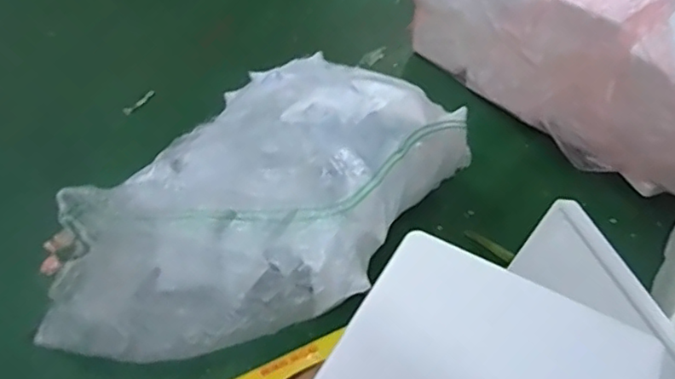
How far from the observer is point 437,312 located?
565 mm

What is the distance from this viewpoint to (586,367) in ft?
1.70

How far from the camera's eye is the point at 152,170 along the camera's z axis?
1184 mm

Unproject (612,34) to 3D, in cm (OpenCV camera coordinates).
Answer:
(56.2, -31.7, 116.9)

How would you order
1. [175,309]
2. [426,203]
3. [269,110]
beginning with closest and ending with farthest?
[175,309], [269,110], [426,203]

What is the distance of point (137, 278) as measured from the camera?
108.5 centimetres

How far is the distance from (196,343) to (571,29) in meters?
0.96

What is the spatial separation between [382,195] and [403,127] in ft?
0.48

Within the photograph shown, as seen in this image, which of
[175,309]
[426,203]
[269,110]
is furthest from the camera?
[426,203]

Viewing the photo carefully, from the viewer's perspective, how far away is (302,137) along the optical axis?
108.2 cm

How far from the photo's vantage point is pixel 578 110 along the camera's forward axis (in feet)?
4.40

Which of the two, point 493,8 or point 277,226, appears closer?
point 277,226

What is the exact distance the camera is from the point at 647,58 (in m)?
1.04

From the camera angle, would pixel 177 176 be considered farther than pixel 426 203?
No

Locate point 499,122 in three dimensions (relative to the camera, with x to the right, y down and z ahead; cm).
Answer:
(43.4, -18.1, 156.3)

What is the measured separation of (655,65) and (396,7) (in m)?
1.09

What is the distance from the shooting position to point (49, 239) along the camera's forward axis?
1213 mm

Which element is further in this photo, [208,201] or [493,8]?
[493,8]

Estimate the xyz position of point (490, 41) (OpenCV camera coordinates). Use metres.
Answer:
(0.383, -0.371, 1.446)

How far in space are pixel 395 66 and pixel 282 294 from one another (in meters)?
0.90

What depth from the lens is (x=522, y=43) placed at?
1314 mm

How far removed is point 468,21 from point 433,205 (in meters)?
0.50

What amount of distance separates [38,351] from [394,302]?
0.76 metres
